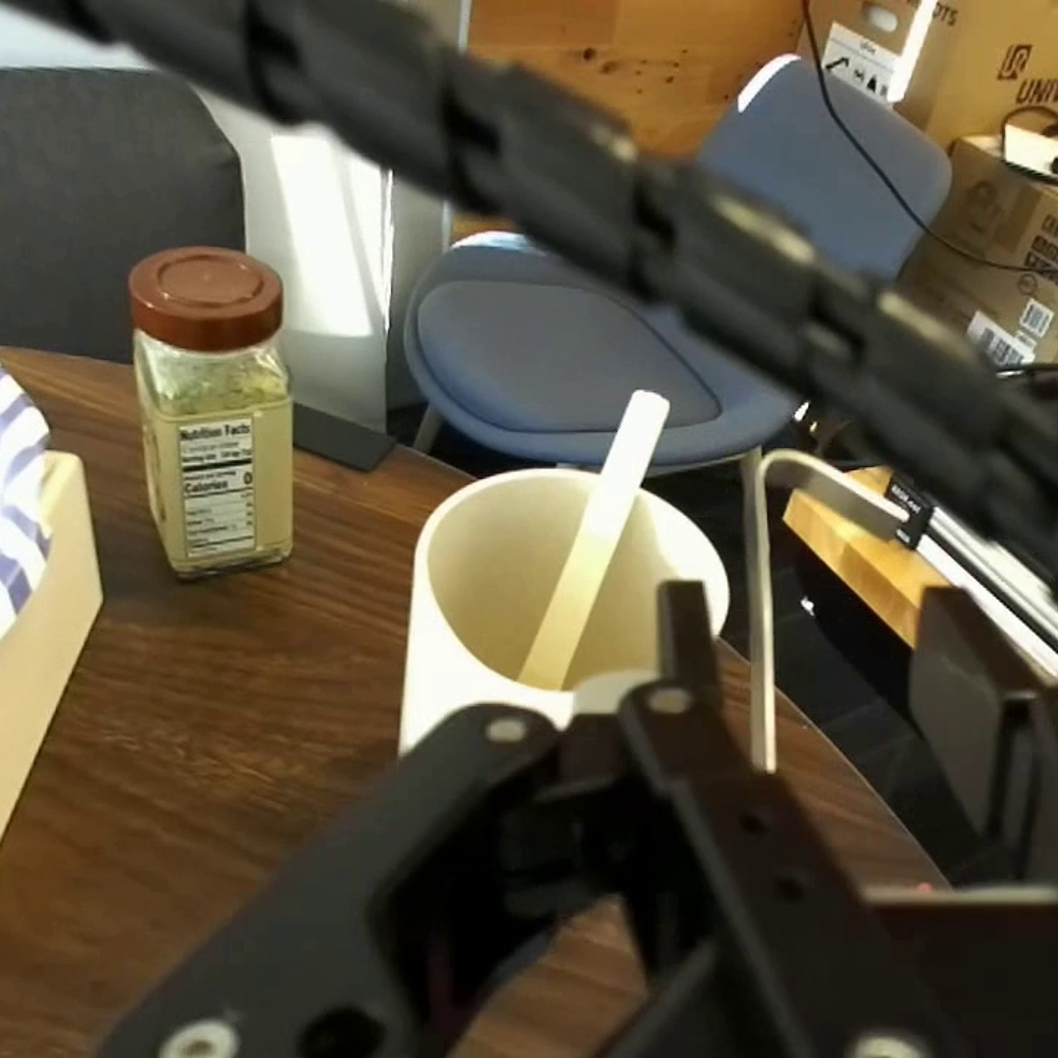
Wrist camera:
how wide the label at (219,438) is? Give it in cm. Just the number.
2
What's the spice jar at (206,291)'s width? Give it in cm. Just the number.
4
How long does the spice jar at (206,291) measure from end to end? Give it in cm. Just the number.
11
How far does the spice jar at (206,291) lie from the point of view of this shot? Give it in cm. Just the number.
33
